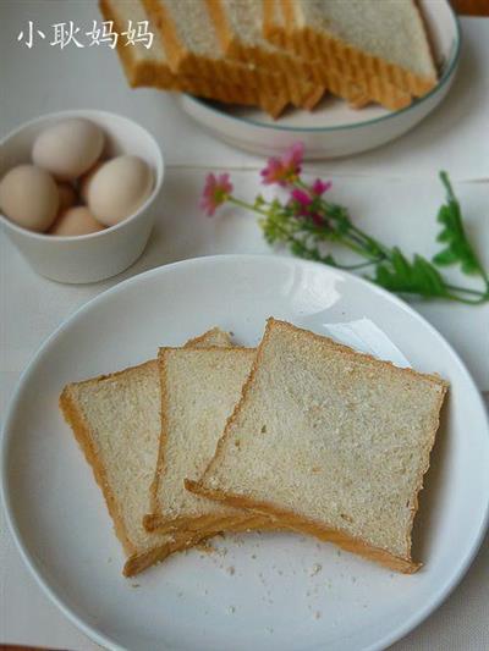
Comparing the green leaf at 455,236 with the slice of toast at 330,443, the nearer to the camera is the slice of toast.
Lengthwise, the stack of toast slices at 258,446 comes in at around 19 cm.
From the image, the width of the white egg at 69,148 is estimated at 5 cm.
Of the stack of toast slices at 258,446 and the white egg at 69,148, the camera is closer to the stack of toast slices.
The physical width of the slice of toast at 330,443 comes out to 10 cm.
